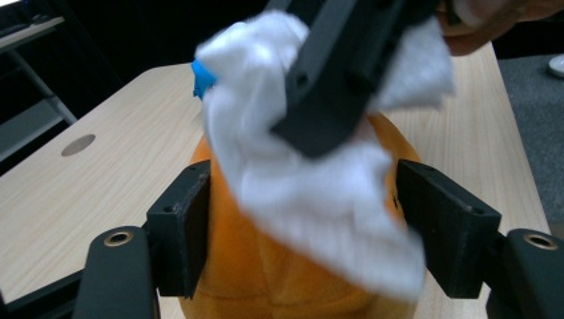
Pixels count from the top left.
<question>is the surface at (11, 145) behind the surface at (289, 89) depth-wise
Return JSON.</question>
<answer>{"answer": true}</answer>
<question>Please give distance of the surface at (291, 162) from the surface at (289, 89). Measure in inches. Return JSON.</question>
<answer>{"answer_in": 0.7}</answer>
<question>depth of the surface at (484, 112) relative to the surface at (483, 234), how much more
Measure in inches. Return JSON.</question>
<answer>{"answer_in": 7.2}</answer>
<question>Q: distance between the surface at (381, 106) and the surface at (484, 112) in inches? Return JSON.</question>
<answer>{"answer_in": 9.4}</answer>
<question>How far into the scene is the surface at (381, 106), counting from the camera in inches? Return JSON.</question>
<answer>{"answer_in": 2.7}</answer>
